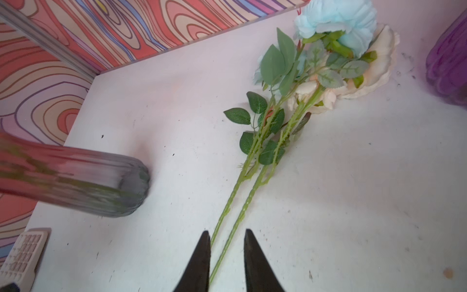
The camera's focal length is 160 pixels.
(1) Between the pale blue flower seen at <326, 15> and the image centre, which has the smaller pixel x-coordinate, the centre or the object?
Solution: The centre
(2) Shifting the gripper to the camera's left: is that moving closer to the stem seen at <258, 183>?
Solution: No
